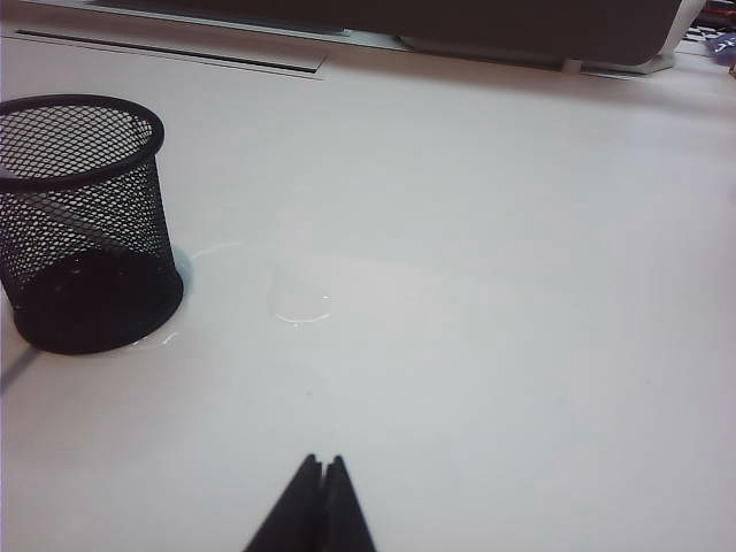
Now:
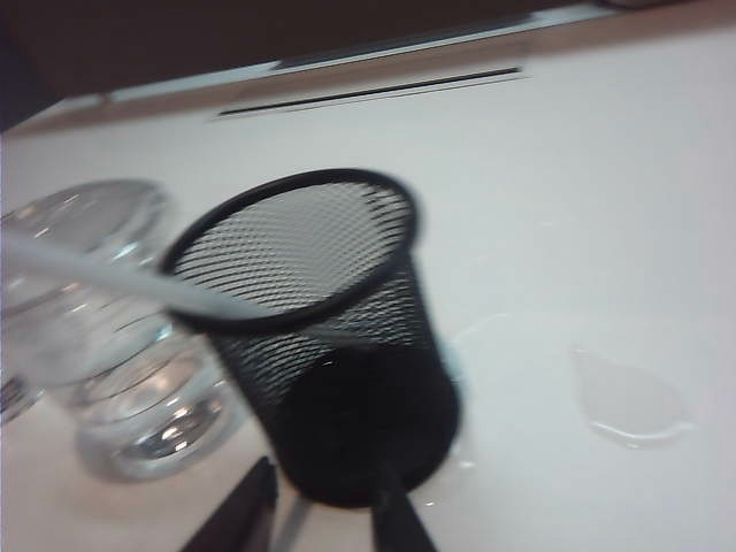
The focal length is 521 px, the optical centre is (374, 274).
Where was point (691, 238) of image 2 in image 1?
[379, 215]
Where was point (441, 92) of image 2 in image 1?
[245, 71]
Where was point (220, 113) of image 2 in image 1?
[17, 31]
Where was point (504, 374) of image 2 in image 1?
[222, 281]
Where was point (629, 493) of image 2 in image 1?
[277, 352]
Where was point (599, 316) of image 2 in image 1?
[301, 254]
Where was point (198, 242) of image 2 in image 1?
out of view
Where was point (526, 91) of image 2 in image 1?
[313, 90]
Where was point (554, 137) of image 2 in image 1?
[320, 130]
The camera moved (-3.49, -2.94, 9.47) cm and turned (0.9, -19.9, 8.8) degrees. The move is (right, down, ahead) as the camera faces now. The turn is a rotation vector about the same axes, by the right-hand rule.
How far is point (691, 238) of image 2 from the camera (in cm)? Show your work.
In image 1: (379, 215)
Lens distortion: small
With the camera's turn undone = (379, 215) rotated by (-0.9, 19.9, -8.8) degrees = (558, 205)
Shift in x = 558 - 691 = -133 px
Pixels from centre = 558 - 374 = 184 px
Depth = (focal length · move right - pixels from centre · move ahead) / shift = (521 · (-3.49) - 184 · 9.47) / (-133) = (-1818.29 - 1742.48) / (-133) = -3560.77 / (-133) = 26.8 cm
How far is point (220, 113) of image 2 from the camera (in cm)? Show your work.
In image 1: (17, 31)
Lens distortion: small
With the camera's turn undone = (17, 31) rotated by (-0.9, 19.9, -8.8) degrees = (214, 113)
Shift in x = 214 - 220 = -6 px, too small to triangulate
Estimated depth ≈ 66.9 cm
